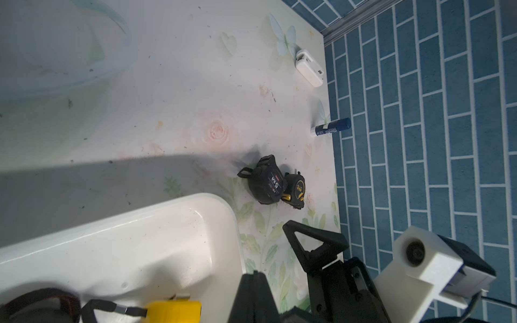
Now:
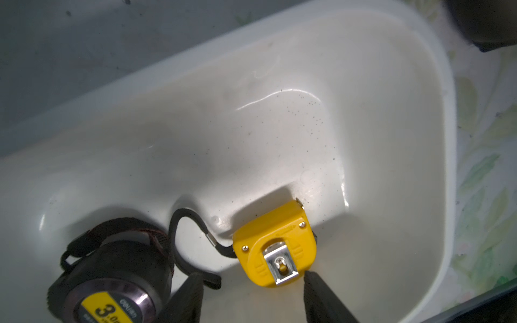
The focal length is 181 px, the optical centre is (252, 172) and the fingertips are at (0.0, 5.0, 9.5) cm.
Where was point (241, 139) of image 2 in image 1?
[155, 229]
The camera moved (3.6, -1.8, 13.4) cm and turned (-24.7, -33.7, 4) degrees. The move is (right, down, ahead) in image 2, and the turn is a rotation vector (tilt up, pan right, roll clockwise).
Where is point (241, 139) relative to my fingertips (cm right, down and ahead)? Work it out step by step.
Same point in image 1: (155, 229)
Lens distortion: small
Corrected for the turn = (155, 229) rotated by (24.7, 33.7, -4) degrees = (273, 147)
Shift in x = 273 - 241 = 32 px
Pixels from centre = 273 - 252 = 21 px
Depth = (focal length · move right - pixels from centre · move ahead) / shift = (181 · 3.6 - 21 · 13.4) / 32 = (651.6 - 281.4) / 32 = 370.2 / 32 = 11.6 cm
Right of the camera = (x - centre x) · depth / focal length = (241 - 252) · 11.6 / 181 = -0.7 cm
Down from the camera = (y - centre y) · depth / focal length = (139 - 172) · 11.6 / 181 = -2.1 cm
From the fingertips = (right, down, depth) - fingertips = (-0.7, -2.1, 11.6) - (0.0, 5.0, 9.5) = (-0.7, -7.1, 2.1) cm
Between the fingers? no
